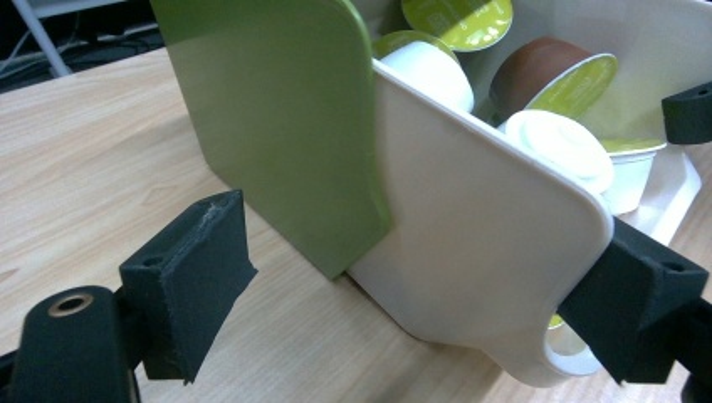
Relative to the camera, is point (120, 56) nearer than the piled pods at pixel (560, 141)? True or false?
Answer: False
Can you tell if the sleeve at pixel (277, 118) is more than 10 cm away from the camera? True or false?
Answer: True
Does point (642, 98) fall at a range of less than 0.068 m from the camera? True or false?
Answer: False
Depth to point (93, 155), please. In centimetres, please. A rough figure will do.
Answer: Point (93, 155) sits about 24 cm away.
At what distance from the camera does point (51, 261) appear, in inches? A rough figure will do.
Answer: Approximately 7 in.
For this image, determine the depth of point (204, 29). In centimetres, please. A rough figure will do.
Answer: It's 14 cm away.
